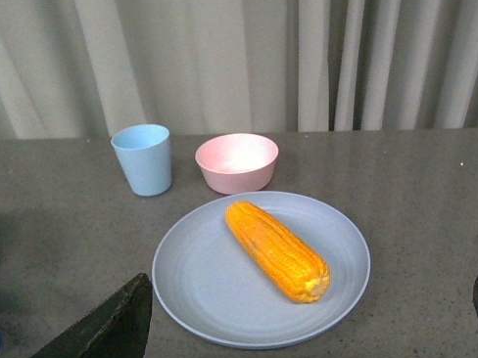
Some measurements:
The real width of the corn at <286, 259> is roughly 0.048 m.
